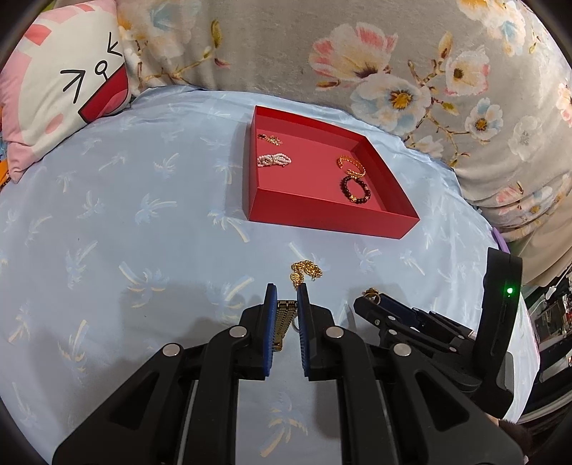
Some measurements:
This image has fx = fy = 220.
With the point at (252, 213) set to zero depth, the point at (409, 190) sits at 19.0 cm.
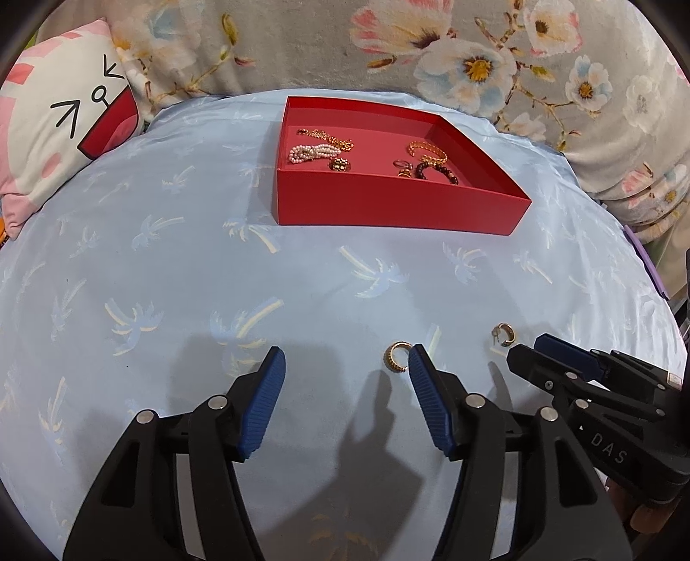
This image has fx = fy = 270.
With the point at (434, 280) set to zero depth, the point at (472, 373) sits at -4.5 cm.
